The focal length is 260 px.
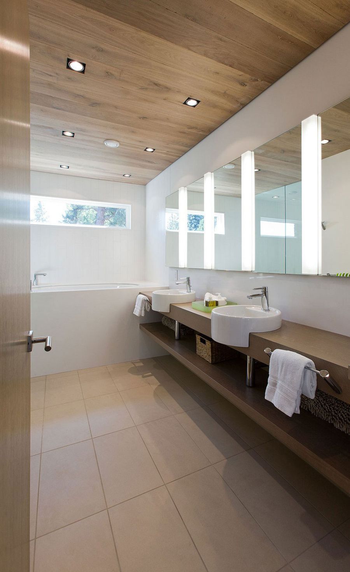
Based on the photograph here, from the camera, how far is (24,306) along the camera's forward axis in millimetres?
854

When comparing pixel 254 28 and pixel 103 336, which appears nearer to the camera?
pixel 254 28

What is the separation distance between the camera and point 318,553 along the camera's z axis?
45.1 inches

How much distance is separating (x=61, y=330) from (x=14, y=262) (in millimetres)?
2734

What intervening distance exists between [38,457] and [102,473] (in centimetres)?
49

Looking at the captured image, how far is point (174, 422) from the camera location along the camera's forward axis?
83.4 inches

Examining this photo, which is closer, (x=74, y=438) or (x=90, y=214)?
(x=74, y=438)

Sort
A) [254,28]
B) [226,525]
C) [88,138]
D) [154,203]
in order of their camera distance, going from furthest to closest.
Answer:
1. [154,203]
2. [88,138]
3. [254,28]
4. [226,525]

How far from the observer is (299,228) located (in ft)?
5.83

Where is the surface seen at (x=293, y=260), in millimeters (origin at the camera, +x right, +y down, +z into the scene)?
(821, -177, 1821)

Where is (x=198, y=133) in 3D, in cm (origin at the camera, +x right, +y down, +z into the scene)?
(24, -155, 267)

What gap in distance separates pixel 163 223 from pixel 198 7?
8.05 ft

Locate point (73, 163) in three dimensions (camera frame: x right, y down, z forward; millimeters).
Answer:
(-1367, -1639, 3521)

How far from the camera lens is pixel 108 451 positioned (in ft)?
5.95

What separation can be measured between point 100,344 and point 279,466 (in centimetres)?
234

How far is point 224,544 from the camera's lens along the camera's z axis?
1194 mm

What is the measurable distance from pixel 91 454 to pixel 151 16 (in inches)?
106

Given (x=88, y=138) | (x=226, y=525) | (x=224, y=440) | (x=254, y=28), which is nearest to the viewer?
(x=226, y=525)

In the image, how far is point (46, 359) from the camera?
119 inches

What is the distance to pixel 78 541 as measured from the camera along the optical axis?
1.21 m

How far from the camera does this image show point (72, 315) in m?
3.16

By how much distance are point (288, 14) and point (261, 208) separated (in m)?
1.08

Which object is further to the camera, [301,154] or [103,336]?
[103,336]
